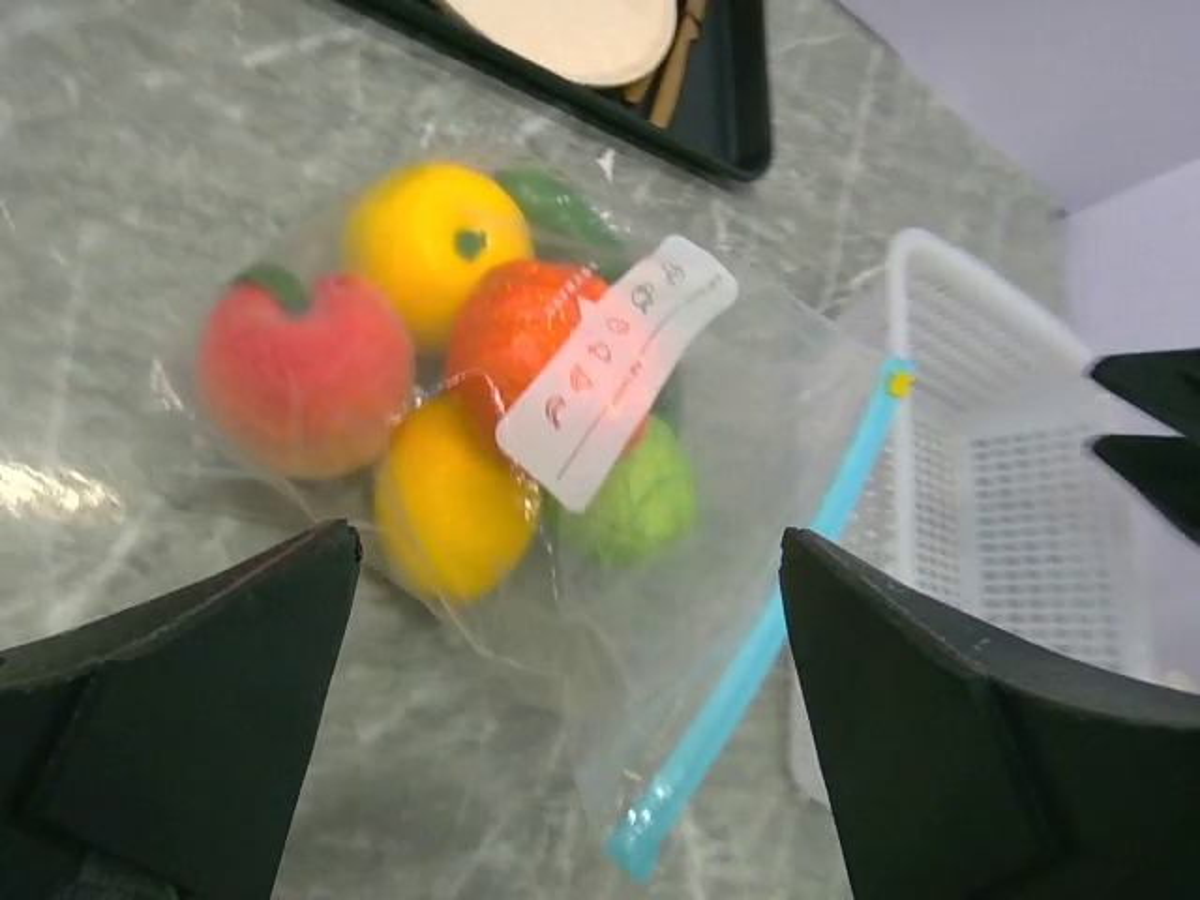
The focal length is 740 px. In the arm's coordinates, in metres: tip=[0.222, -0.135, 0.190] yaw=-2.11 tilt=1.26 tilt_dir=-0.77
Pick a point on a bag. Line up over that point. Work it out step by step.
Bag: at (572, 422)
Where the gripper would land: (314, 605)
Gap right in the image: about 0.042 m
Gap up in the image: about 0.053 m
Image right, in the arm's axes = (cos(yaw), sin(yaw)) = (cos(-2.11), sin(-2.11)) = (-0.513, -0.858)
Image up, in the arm's axes = (-sin(yaw), cos(yaw)) = (0.858, -0.513)
Move = gap right * image right + gap up * image up = 0.042 * (-0.513, -0.858) + 0.053 * (0.858, -0.513) = (0.024, -0.063) m
New position = tip + move = (0.222, -0.135) + (0.024, -0.063) = (0.246, -0.198) m
Distance to move = sqrt(0.024^2 + (-0.063)^2) = 0.067 m
Lined up already (within 0.02 m)? 0.067 >= 0.02, so no
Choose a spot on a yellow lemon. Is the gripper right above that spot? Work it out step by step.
Yellow lemon: at (456, 514)
Where the gripper would land: (314, 605)
Gap right in the image: about 0.027 m
Gap up in the image: about 0.029 m
Image right, in the arm's axes = (cos(yaw), sin(yaw)) = (cos(-2.11), sin(-2.11)) = (-0.513, -0.858)
Image up, in the arm's axes = (-sin(yaw), cos(yaw)) = (0.858, -0.513)
Move = gap right * image right + gap up * image up = 0.027 * (-0.513, -0.858) + 0.029 * (0.858, -0.513) = (0.011, -0.038) m
New position = tip + move = (0.222, -0.135) + (0.011, -0.038) = (0.233, -0.173) m
Distance to move = sqrt(0.011^2 + (-0.038)^2) = 0.040 m
Lined up (within 0.02 m)? 0.040 >= 0.02, so no
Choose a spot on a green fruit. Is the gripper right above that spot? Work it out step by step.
Green fruit: at (565, 225)
Where the gripper would land: (314, 605)
Gap right in the image: about 0.064 m
Gap up in the image: about 0.160 m
Image right, in the arm's axes = (cos(yaw), sin(yaw)) = (cos(-2.11), sin(-2.11)) = (-0.513, -0.858)
Image up, in the arm's axes = (-sin(yaw), cos(yaw)) = (0.858, -0.513)
Move = gap right * image right + gap up * image up = 0.064 * (-0.513, -0.858) + 0.160 * (0.858, -0.513) = (0.104, -0.137) m
New position = tip + move = (0.222, -0.135) + (0.104, -0.137) = (0.326, -0.272) m
Distance to move = sqrt(0.104^2 + (-0.137)^2) = 0.172 m
Lined up (within 0.02 m)? 0.172 >= 0.02, so no
